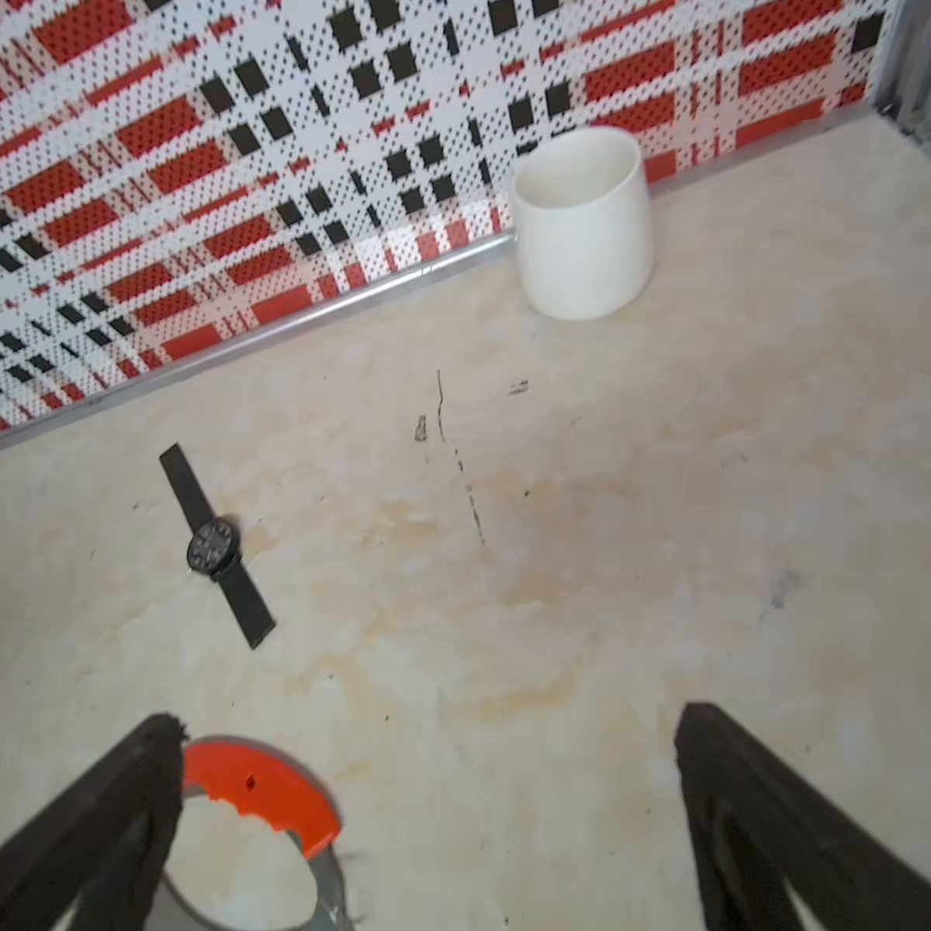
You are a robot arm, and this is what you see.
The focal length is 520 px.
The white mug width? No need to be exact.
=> 3 in
